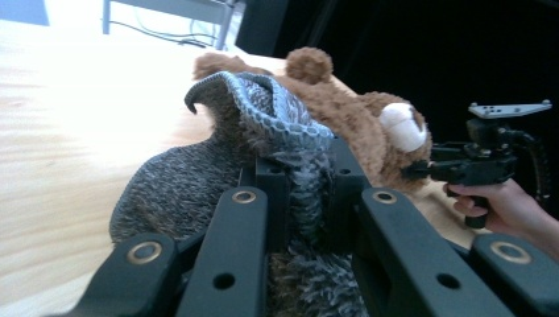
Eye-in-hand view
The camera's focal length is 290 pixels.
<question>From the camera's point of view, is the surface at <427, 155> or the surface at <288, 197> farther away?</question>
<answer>The surface at <427, 155>.</answer>
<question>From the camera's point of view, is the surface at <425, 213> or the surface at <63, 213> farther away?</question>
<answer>The surface at <425, 213>.</answer>
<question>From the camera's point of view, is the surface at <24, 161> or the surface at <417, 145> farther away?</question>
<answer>The surface at <417, 145>.</answer>
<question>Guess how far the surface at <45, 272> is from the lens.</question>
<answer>182 mm.</answer>
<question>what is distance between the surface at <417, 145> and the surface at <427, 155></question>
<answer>29 mm.</answer>
